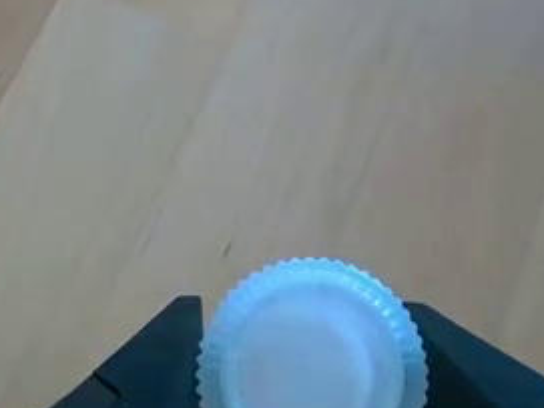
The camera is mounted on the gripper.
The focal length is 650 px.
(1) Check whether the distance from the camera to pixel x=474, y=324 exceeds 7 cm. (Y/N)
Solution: Y.
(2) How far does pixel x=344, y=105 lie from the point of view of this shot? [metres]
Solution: Roughly 0.176 m.
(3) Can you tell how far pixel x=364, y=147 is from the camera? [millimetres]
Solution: Roughly 174 mm.
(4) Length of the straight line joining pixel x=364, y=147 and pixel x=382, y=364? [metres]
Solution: Roughly 0.092 m.
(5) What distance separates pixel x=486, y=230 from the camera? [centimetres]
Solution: Roughly 17.1 cm.
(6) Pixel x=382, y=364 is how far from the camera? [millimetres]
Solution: Roughly 89 mm.
